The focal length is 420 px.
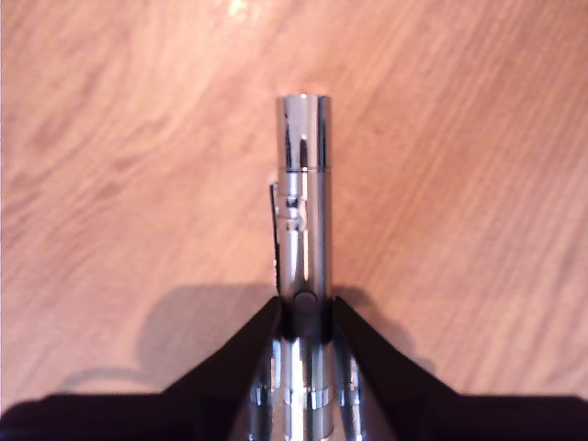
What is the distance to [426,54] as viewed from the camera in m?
0.136

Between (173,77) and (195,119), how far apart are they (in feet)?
0.046

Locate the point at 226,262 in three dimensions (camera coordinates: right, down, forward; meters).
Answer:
(-0.025, 0.014, 0.141)

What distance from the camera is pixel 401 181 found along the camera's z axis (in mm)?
142

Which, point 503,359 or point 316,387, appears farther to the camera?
point 503,359

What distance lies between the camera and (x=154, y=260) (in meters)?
0.139

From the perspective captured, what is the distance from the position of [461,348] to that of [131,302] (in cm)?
11.8

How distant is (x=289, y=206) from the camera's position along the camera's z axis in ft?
0.404

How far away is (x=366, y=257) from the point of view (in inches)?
5.72

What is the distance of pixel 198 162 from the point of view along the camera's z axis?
135 millimetres

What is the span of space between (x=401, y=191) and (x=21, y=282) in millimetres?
128

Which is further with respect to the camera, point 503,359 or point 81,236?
point 503,359

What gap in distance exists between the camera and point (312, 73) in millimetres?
134

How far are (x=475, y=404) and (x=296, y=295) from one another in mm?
73

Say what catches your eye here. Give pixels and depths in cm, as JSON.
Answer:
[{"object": "pointer", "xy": [303, 201], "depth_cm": 12.2}]

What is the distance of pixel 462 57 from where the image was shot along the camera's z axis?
138 millimetres

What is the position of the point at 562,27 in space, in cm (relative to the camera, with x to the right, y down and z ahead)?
(8.7, -6.4, 13.9)
